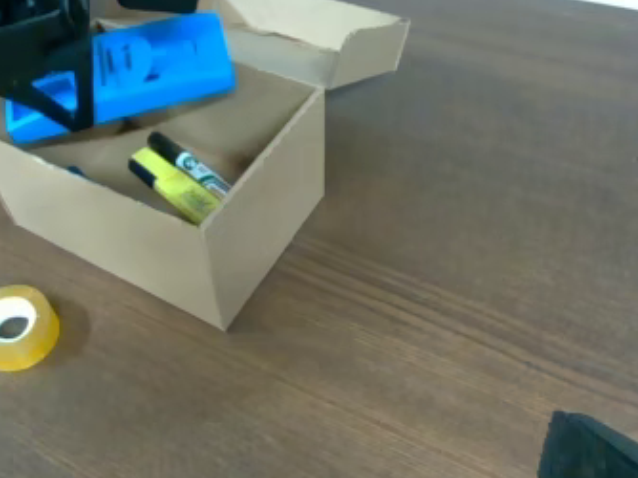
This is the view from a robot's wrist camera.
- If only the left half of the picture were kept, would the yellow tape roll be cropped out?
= no
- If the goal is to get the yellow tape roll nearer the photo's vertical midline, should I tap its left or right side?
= left
